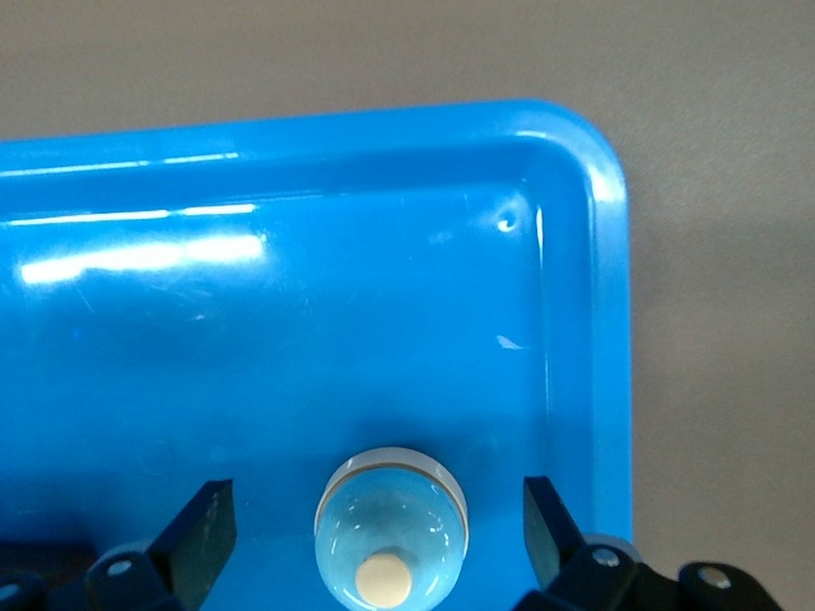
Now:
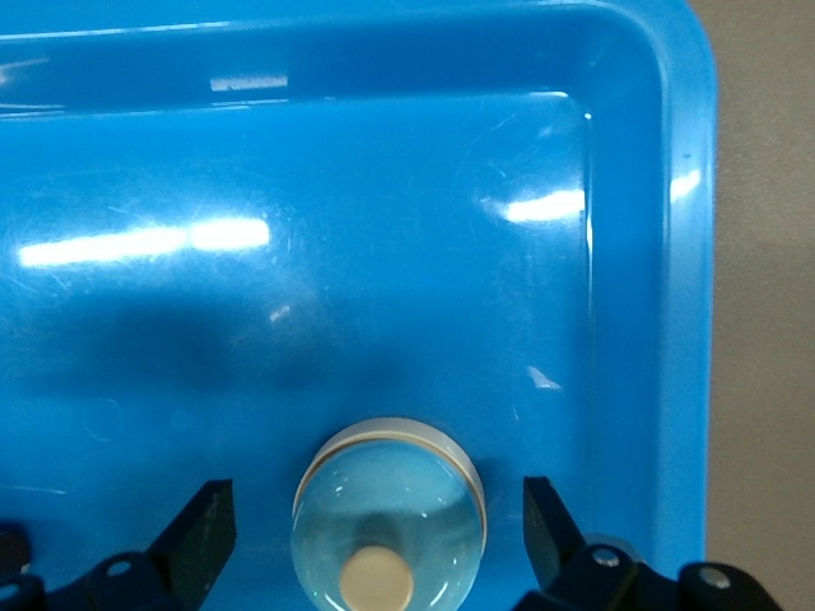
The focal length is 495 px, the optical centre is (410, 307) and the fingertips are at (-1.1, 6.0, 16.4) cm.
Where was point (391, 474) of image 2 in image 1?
[391, 495]
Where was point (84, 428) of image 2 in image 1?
[139, 465]
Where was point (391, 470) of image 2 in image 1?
[391, 492]
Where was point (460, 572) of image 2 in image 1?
[447, 567]
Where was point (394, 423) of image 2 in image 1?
[392, 452]
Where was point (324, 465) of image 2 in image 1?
[338, 489]
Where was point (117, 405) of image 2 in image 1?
[165, 445]
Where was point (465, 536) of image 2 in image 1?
[450, 540]
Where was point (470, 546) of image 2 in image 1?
[454, 547]
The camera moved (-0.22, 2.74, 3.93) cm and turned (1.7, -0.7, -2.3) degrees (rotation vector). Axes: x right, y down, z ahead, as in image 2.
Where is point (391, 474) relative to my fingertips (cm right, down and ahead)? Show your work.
In image 1: (391, 495)
Lens distortion: small
Without the rotation = (391, 495) rotated by (-1.7, 0.7, 2.3) degrees = (389, 511)
Shift in y = 511 - 474 = 37 px
Pixels from centre = 511 - 307 = 204 px
Depth = (focal length × move down - pixels from centre × move ahead) / shift = (495 × 2.74 - 204 × 3.93) / 37 = (1356.3 - 801.72) / 37 = 554.58 / 37 = 15.0 cm
Right of the camera = (x - centre x) × depth / focal length = (391 - 410) × 15.0 / 495 = -0.6 cm
Down from the camera = (y - centre y) × depth / focal length = (474 - 307) × 15.0 / 495 = 5.1 cm
Offset = (right, down, depth) - fingertips = (-0.6, 5.1, 15.0) - (-1.1, 6.0, 16.4) = (0.5, -0.9, -1.4) cm
Would the fingertips close on that exact spot? yes
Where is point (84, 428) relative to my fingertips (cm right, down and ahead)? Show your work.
In image 1: (139, 465)
Lens distortion: small
Without the rotation = (139, 465) rotated by (-1.7, 0.7, 2.3) degrees = (138, 469)
Shift in x = 138 - 84 = 54 px
Pixels from centre = 138 - 410 = -272 px
Depth = (focal length × move right - pixels from centre × move ahead) / shift = (495 × (-0.22) - (-272) × 3.93) / 54 = (-108.9 - (-1068.96)) / 54 = 960.06 / 54 = 17.8 cm
Right of the camera ≈ -11.9 cm
Down from the camera ≈ 4.4 cm
Offset = (right, down, depth) - fingertips = (-11.9, 4.4, 17.8) - (-1.1, 6.0, 16.4) = (-10.8, -1.6, 1.4) cm
Would the fingertips close on that exact spot? no
